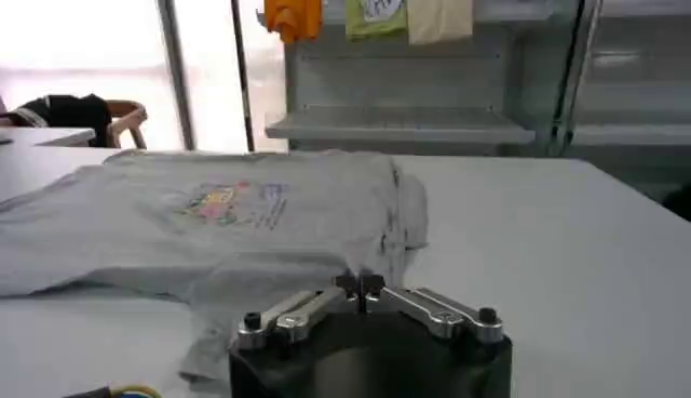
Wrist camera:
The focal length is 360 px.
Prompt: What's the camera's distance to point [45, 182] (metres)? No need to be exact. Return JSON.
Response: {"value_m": 0.59}

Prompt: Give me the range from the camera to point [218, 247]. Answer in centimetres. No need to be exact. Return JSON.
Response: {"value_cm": 38}

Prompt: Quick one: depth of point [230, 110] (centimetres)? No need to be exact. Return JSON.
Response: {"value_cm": 189}

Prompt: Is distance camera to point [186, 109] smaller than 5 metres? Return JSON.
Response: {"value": true}

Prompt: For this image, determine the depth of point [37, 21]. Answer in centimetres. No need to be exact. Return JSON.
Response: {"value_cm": 190}

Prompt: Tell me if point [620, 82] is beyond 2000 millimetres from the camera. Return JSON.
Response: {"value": false}

